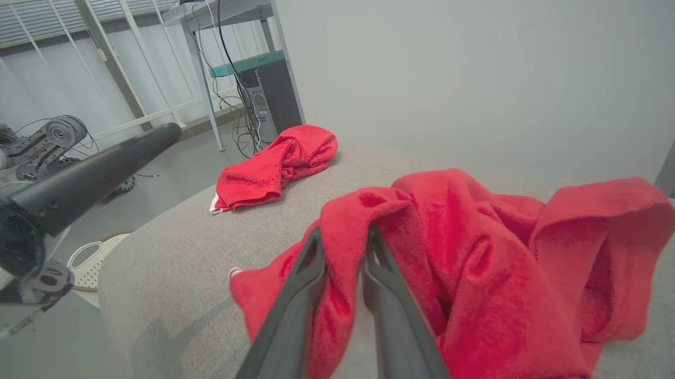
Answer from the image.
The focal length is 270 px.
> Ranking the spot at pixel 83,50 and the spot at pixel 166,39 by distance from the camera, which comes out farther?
spot at pixel 166,39
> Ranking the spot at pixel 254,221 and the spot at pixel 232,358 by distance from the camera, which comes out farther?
spot at pixel 254,221
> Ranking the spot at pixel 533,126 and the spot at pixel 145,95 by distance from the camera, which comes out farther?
spot at pixel 145,95
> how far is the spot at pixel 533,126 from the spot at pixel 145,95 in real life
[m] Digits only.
2.69
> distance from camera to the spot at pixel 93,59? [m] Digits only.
1.96
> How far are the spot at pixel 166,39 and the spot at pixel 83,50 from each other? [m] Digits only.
0.58
